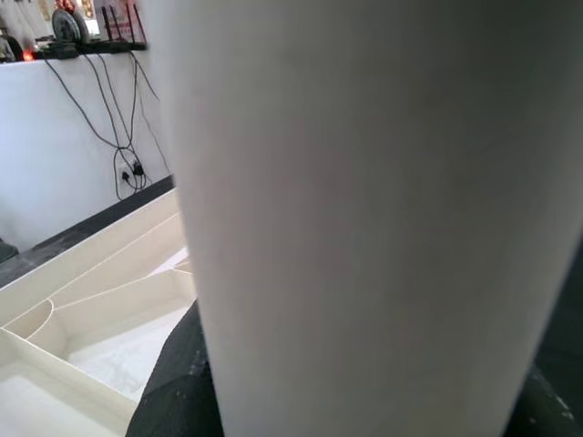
The camera is separated from the point at 310,219 by 46 mm.
The range from the camera to the point at 368,222 is 45 mm.
The actual distance between the point at 398,380 and the point at 368,222 is close to 26 mm.
The camera is separated from the point at 301,61 by 40 mm.
The camera depth at the point at 379,278 is 47 mm.
The point at 335,303 appears at a camera distance of 50 mm.
The depth of the point at 446,66 is 38 mm.
